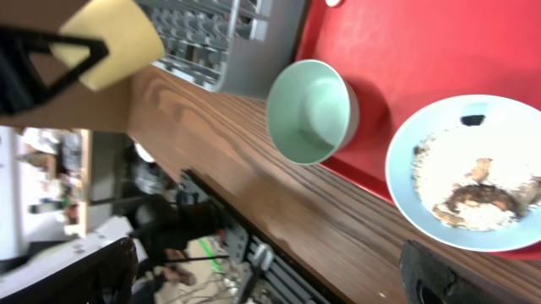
Operator: The pale blue-white round plastic bowl seen at (438, 116) stays put; to reach it, must the small pale green bowl seen at (313, 105) move farther from the camera or closer to it?
A: closer B: farther
Robot: A
Operator: From the camera's view, does the small pale green bowl seen at (313, 105) sit to the right or to the left of the pale blue-white round plastic bowl seen at (438, 116)?
A: right B: left
Robot: B
Operator: Is the small pale green bowl seen at (313, 105) on the right-hand or left-hand side of the red serving tray seen at (418, 51) in this picture?
A: left B: right
Robot: A
Operator: Compared to the pale blue-white round plastic bowl seen at (438, 116), is the red serving tray seen at (418, 51) down or up on screen?
A: down B: up
Robot: B
Operator: Tell me if the red serving tray seen at (418, 51) is up or down from the small pale green bowl seen at (313, 105) in this photo.
A: down B: up
Robot: B
Operator: Does the small pale green bowl seen at (313, 105) measure narrower than 19cm?
A: No B: Yes
Robot: B
